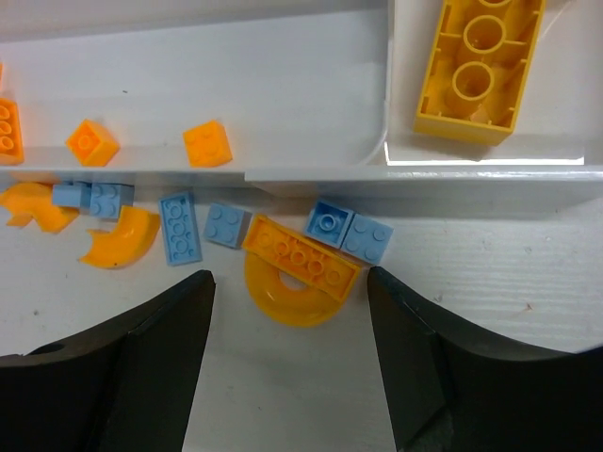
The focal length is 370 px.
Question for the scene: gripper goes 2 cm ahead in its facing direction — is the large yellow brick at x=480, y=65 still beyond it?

Yes

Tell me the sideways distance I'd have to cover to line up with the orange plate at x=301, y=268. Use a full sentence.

The lateral shift required before the jaws line up with the orange plate at x=301, y=268 is 0.5 cm to the right.

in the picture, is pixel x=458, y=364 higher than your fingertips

No.

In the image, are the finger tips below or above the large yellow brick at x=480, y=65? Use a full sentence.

The finger tips appear below the large yellow brick at x=480, y=65 in the image.

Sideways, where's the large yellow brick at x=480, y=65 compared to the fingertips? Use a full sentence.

The left-right offset of the large yellow brick at x=480, y=65 with respect to the end effector is 6.4 cm to the right.

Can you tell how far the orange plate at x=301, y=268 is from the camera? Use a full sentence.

The orange plate at x=301, y=268 lies at roughly 15.1 cm from the camera.

